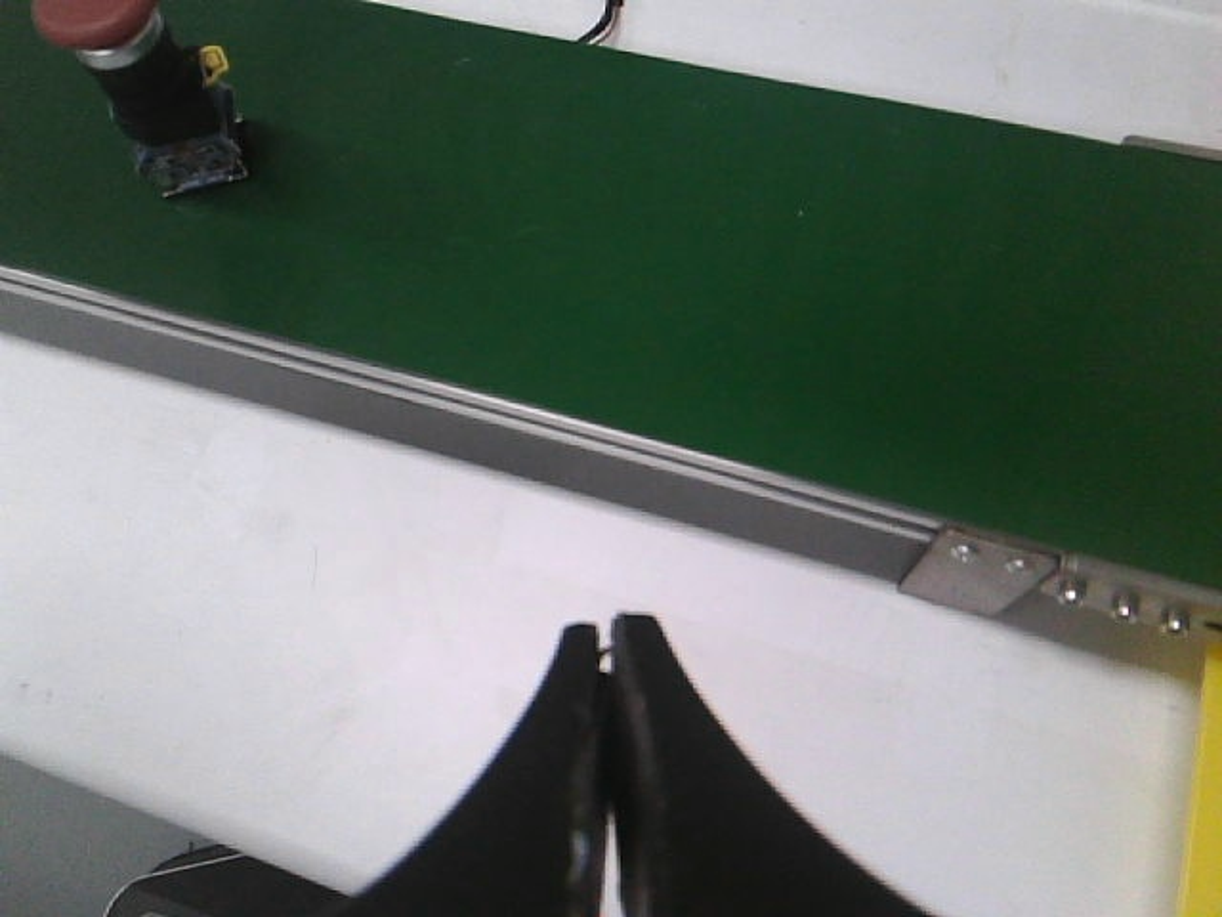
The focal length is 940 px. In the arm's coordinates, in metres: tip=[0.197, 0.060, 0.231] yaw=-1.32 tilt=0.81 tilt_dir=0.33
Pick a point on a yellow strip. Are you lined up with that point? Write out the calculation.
Yellow strip: at (1203, 854)
Going straight down, the gripper lands at: (674, 798)
Offset right in the picture: about 0.150 m
Offset up in the picture: about -0.015 m
Picture right, in the arm's axes = (cos(yaw), sin(yaw)) = (cos(-1.32), sin(-1.32)) = (0.248, -0.969)
Picture up, in the arm's axes = (-sin(yaw), cos(yaw)) = (0.969, 0.248)
Move = offset right * picture right + offset up * picture up = 0.150 * (0.248, -0.969) + (-0.015) * (0.969, 0.248) = (0.023, -0.149) m
New position = tip + move = (0.197, 0.060) + (0.023, -0.149) = (0.220, -0.089) m
Length of the move = sqrt(0.023^2 + (-0.149)^2) = 0.151 m
Lined up (within 0.02 m)? 0.151 >= 0.02, so no
